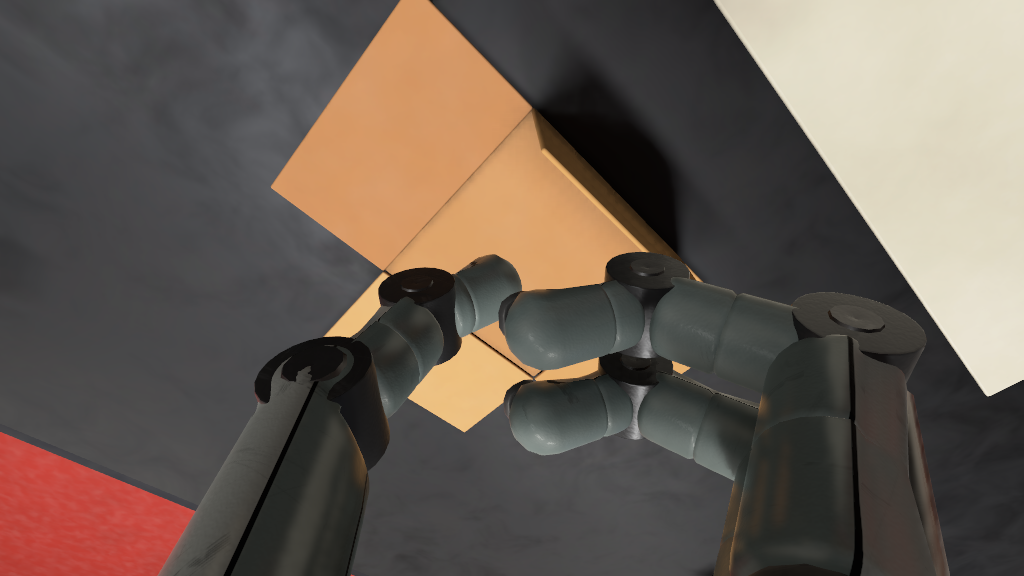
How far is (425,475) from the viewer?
509 mm

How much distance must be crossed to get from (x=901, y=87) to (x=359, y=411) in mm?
379

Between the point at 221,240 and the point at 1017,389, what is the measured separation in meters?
0.743

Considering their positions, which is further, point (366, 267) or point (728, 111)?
point (366, 267)

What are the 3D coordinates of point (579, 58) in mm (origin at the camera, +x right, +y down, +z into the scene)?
(43, -146, 290)

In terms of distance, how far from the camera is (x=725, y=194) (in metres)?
0.340

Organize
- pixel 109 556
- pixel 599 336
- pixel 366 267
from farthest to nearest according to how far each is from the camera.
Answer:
pixel 109 556 → pixel 366 267 → pixel 599 336

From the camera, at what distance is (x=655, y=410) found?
93 mm

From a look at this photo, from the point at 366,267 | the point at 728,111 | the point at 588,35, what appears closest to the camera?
the point at 588,35

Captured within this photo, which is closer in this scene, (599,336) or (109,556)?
(599,336)

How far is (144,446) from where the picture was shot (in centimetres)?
47.8

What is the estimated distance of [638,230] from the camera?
276mm

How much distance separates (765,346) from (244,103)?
1.123ft

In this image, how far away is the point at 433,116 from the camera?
30.3 cm

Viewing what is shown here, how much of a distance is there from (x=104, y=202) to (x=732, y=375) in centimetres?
43.3

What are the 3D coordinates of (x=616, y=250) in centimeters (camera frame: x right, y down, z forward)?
(8.2, -3.0, 36.0)

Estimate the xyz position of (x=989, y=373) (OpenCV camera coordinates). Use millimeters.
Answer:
(443, 79, 423)

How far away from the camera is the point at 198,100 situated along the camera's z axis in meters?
0.301

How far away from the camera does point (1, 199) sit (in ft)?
1.098

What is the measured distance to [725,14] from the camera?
0.270 m

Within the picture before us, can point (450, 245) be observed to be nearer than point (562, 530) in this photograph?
Yes

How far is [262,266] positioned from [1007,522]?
903mm

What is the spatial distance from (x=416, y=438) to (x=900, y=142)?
1.559 ft
